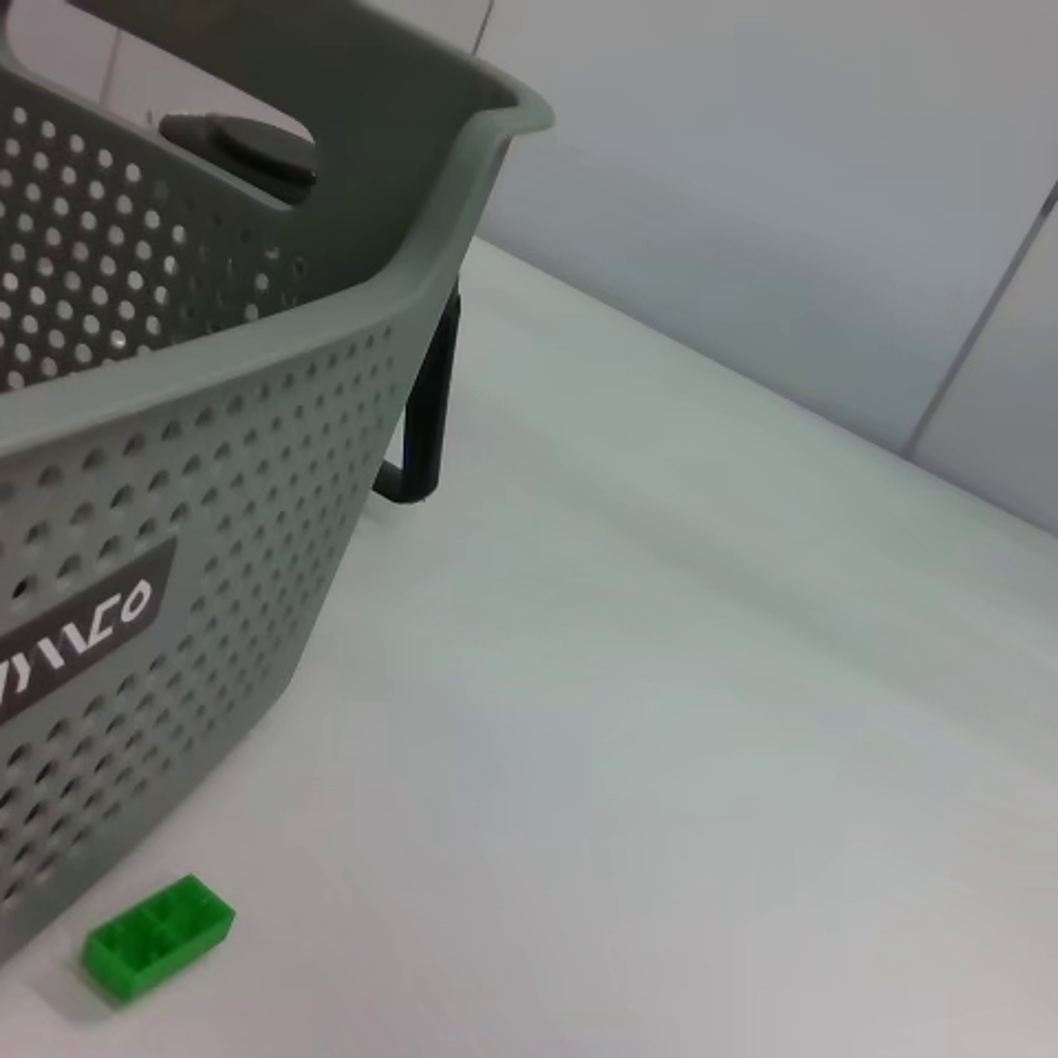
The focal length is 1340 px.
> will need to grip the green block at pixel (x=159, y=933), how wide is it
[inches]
about 0.7 inches
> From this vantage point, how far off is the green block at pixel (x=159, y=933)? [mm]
about 309 millimeters
